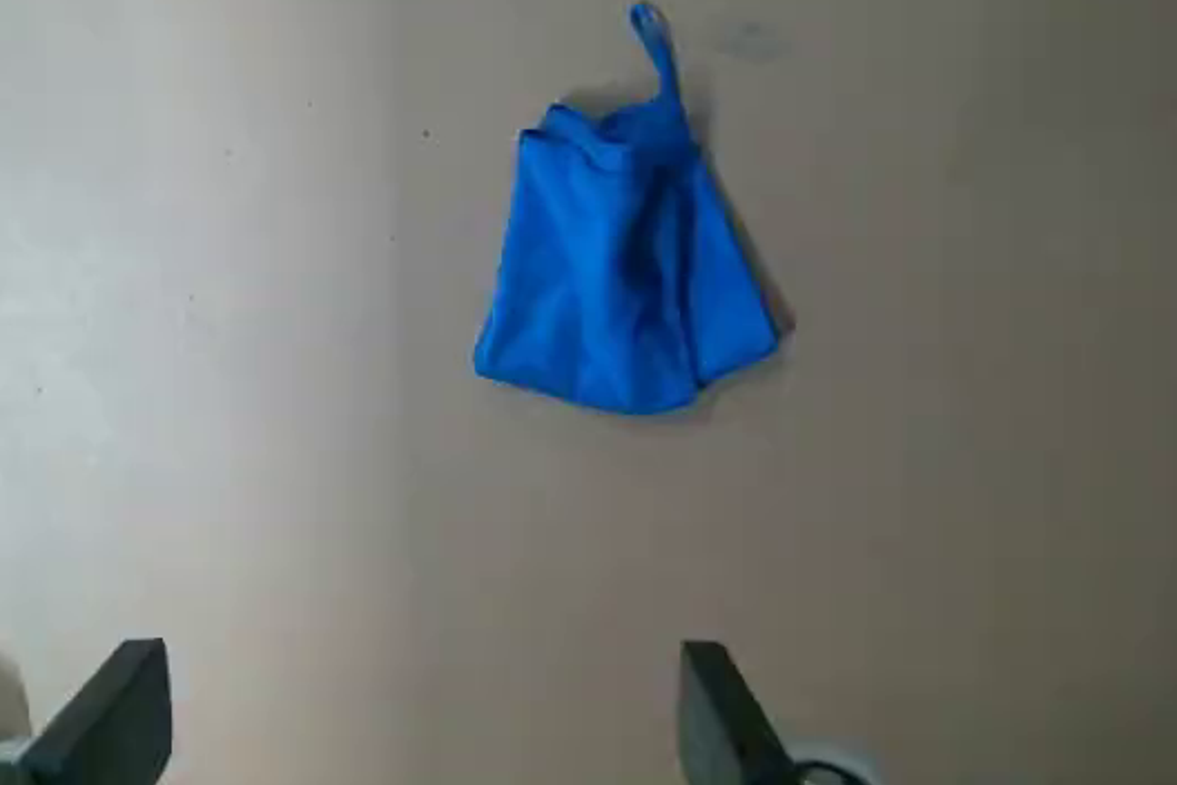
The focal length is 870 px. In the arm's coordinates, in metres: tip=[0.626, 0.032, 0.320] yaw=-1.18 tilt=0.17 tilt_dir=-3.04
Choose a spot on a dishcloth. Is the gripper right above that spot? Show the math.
Dishcloth: at (620, 266)
Where the gripper would land: (491, 291)
Gap right in the picture ≈ 0.064 m
Gap up in the picture ≈ 0.016 m
Picture right, in the arm's axes = (cos(yaw), sin(yaw)) = (cos(-1.18), sin(-1.18)) = (0.381, -0.925)
Picture up, in the arm's axes = (-sin(yaw), cos(yaw)) = (0.925, 0.381)
Move = gap right * picture right + gap up * picture up = 0.064 * (0.381, -0.925) + 0.016 * (0.925, 0.381) = (0.039, -0.053) m
Target = tip + move = (0.626, 0.032) + (0.039, -0.053) = (0.665, -0.021) m
Length of the move = sqrt(0.039^2 + (-0.053)^2) = 0.066 m
Lined up (within 0.02 m)? 0.066 >= 0.02, so no
